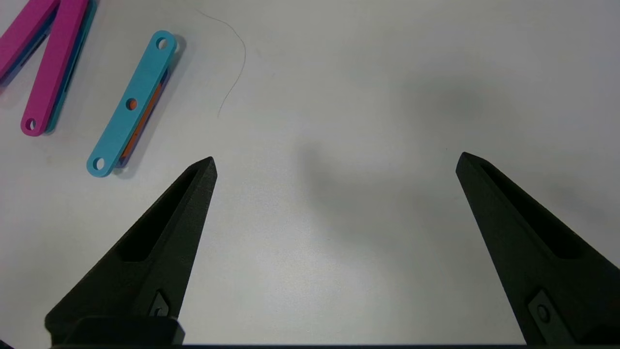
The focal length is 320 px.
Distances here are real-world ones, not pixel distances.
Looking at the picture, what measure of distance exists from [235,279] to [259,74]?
0.15 metres

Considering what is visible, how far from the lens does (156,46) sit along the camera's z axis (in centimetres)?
23.0

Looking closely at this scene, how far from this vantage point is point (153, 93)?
0.758 feet

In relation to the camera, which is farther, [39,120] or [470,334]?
[39,120]

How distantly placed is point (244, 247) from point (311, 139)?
8.8cm

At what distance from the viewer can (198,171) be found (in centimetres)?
11.1

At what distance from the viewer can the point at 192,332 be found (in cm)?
22.0

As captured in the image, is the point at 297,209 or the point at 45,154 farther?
the point at 45,154

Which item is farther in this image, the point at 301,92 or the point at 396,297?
the point at 301,92

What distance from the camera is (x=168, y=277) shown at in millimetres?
82

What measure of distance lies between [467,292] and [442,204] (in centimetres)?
5.7

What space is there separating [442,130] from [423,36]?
0.07 metres

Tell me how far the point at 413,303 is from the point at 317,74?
16.7 centimetres

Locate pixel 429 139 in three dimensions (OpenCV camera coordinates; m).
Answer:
(0.078, -0.026, 0.209)

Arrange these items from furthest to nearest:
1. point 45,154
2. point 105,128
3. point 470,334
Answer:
1. point 45,154
2. point 105,128
3. point 470,334

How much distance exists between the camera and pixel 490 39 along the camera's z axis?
0.686ft

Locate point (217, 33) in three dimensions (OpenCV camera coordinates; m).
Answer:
(-0.072, -0.110, 0.238)

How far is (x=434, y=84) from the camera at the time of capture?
8.35 inches

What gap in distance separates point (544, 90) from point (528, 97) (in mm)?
11

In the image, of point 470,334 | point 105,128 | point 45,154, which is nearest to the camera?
point 470,334

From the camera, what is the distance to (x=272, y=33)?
0.23 metres

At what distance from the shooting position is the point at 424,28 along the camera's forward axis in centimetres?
21.6

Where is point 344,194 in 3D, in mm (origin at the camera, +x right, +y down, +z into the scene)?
(22, 11, 214)
